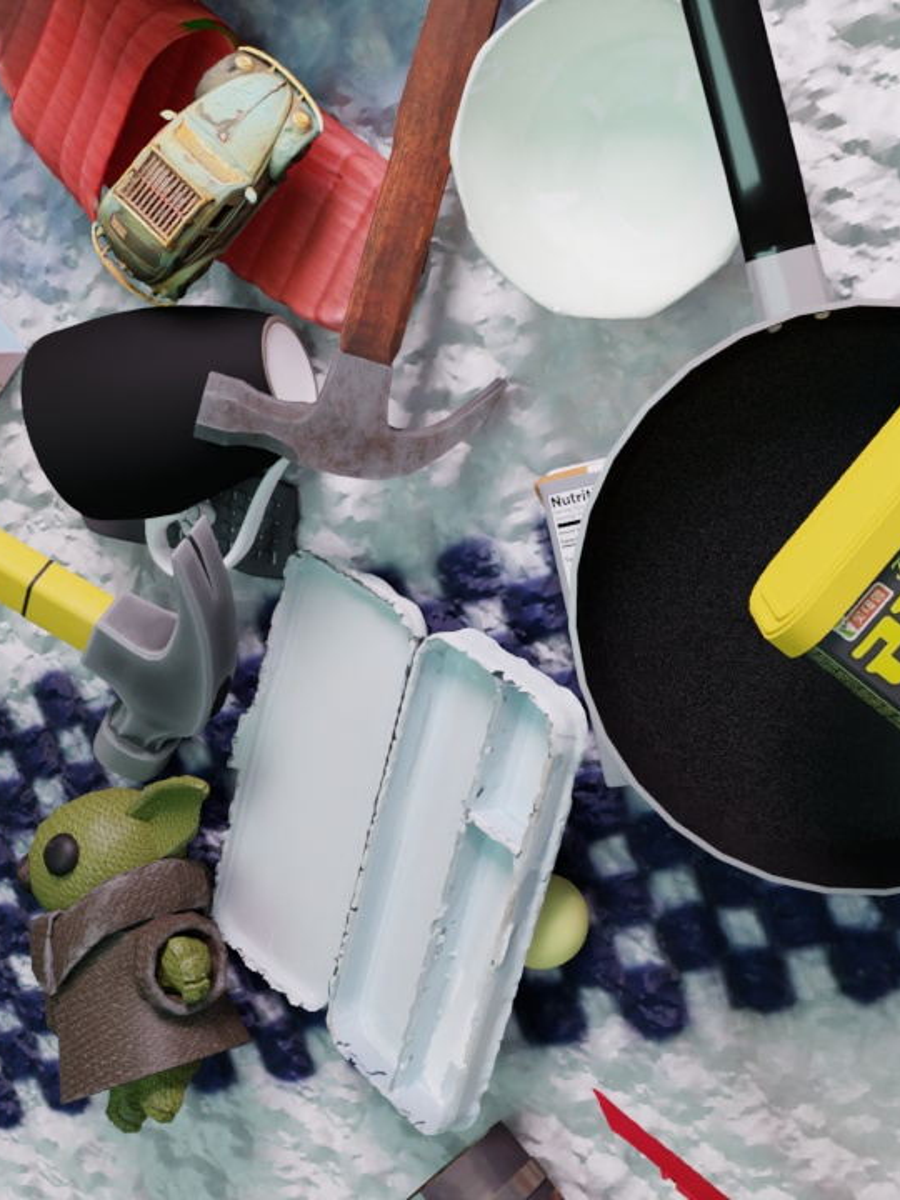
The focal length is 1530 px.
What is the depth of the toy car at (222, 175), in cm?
59.5
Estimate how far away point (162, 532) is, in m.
0.698
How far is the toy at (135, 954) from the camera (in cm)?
70.2
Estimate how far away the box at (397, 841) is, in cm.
66.0
